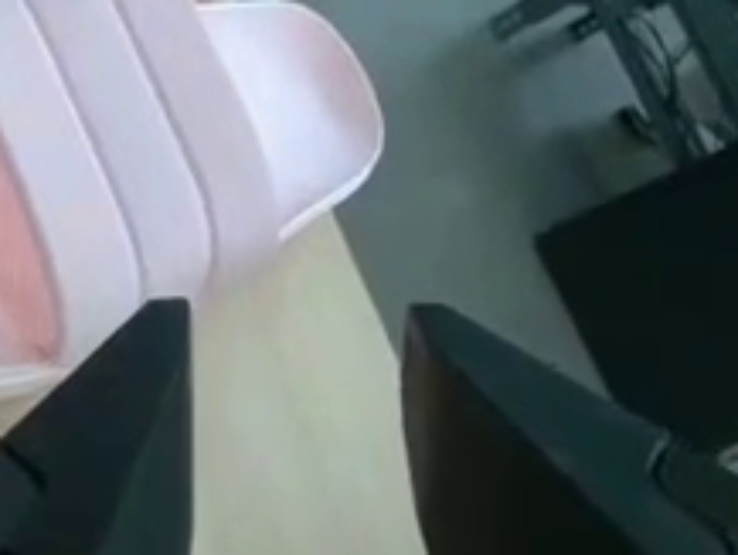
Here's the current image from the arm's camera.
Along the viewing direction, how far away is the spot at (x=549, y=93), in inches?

120.8

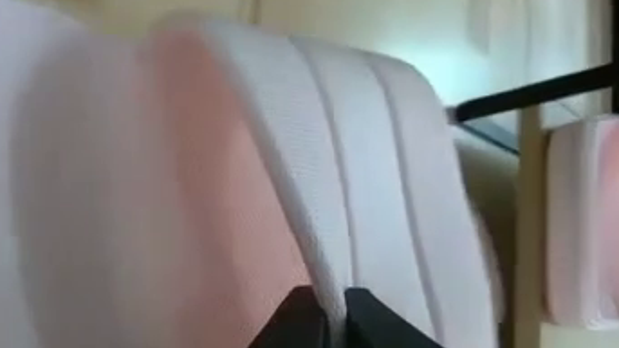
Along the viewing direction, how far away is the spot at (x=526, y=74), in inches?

15.0

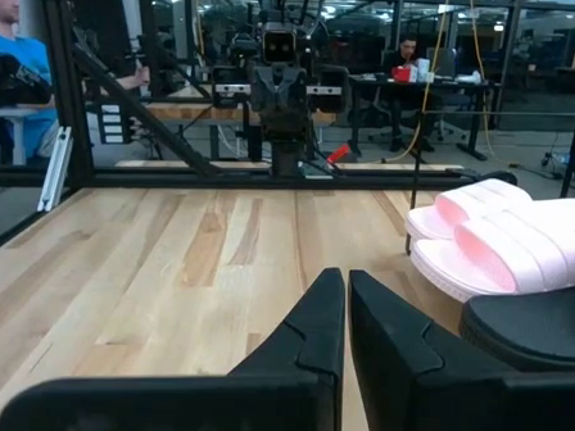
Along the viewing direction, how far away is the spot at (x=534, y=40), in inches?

159.3

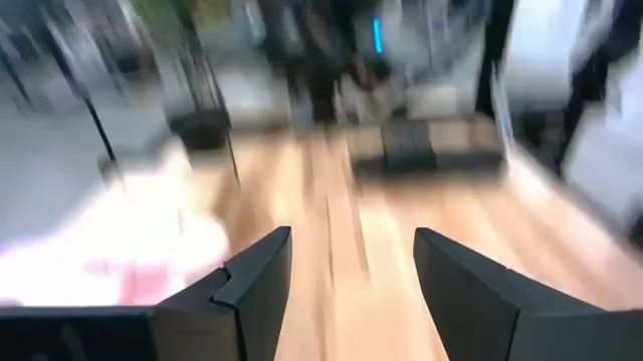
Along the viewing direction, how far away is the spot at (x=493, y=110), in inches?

28.2

